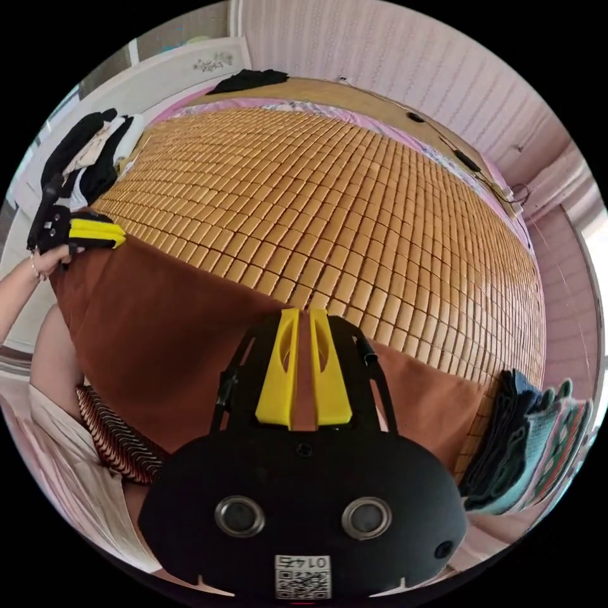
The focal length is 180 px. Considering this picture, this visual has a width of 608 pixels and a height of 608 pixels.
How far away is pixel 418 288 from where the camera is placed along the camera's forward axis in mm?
224

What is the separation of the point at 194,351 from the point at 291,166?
0.343 metres

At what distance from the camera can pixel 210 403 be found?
0.168 meters

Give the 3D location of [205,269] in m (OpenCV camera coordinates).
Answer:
(-0.133, -0.053, 0.211)

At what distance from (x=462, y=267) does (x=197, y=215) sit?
1.529 feet

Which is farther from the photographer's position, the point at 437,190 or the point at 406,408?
the point at 437,190

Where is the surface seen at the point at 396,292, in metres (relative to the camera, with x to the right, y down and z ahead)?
(0.121, -0.023, 0.218)

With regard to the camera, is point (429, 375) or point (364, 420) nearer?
point (364, 420)

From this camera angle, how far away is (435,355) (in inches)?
7.90

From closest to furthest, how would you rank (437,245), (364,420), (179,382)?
(364,420) < (179,382) < (437,245)

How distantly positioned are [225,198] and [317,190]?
0.155 meters

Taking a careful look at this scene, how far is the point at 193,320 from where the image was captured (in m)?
0.184

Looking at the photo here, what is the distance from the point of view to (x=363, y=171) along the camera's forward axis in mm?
274

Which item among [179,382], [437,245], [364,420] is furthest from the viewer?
[437,245]

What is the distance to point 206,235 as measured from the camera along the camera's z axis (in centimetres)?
22.3

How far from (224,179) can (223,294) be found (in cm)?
23.6

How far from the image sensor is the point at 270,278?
0.212 metres

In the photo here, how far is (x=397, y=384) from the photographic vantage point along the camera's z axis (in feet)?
0.608

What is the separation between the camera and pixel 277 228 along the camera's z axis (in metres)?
0.231

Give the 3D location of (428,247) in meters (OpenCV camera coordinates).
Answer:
(0.206, -0.105, 0.245)

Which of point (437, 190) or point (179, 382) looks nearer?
point (179, 382)

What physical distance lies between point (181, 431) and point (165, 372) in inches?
3.02

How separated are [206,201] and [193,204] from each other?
0.079ft
